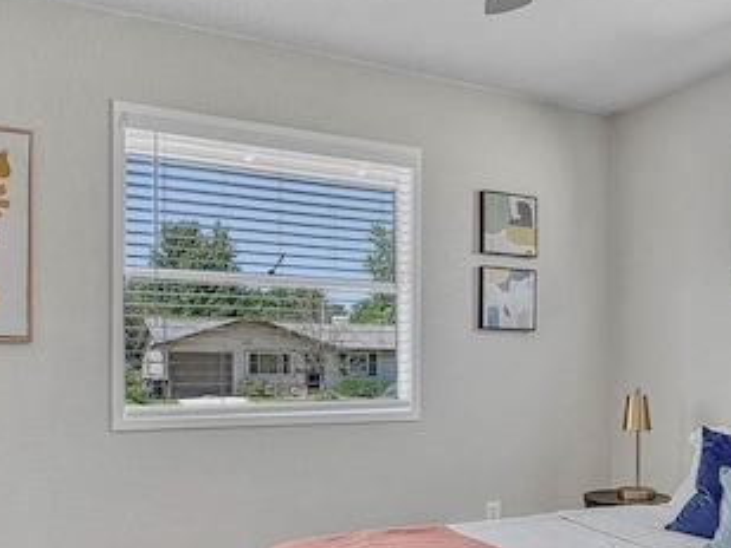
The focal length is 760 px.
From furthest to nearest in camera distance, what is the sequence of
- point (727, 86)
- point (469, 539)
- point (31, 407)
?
point (727, 86)
point (31, 407)
point (469, 539)

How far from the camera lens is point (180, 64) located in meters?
3.54

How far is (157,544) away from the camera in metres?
3.24

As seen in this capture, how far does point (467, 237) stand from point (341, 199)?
2.28ft

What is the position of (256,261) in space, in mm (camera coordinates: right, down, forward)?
(-497, -44, 3629)

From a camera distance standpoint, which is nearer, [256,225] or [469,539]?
[469,539]

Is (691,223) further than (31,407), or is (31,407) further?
(691,223)

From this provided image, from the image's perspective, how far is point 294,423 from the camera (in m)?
3.54

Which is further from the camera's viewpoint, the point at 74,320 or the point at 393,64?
the point at 393,64

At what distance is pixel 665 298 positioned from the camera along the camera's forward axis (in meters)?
3.99

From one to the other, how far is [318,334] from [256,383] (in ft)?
1.27

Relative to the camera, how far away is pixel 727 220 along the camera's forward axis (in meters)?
3.66

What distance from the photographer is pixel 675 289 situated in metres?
3.93

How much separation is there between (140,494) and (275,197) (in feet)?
4.88

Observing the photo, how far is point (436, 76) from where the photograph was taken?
4.01 m

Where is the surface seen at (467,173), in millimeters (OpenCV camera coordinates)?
(545, -511, 4060)

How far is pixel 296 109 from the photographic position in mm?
3718

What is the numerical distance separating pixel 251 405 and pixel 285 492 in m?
0.44

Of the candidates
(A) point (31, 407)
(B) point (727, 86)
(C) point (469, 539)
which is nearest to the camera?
(C) point (469, 539)

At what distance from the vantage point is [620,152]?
14.5 feet

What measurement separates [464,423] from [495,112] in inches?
66.1

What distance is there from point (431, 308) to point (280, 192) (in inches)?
36.8

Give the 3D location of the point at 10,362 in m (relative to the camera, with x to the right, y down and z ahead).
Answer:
(-1.40, 0.37, 3.11)
